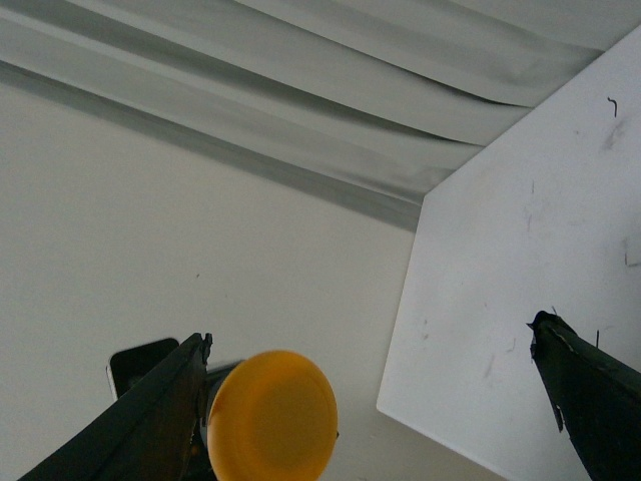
Distance between end-effector fingertips and the round yellow cap?
It measures 0.029m.

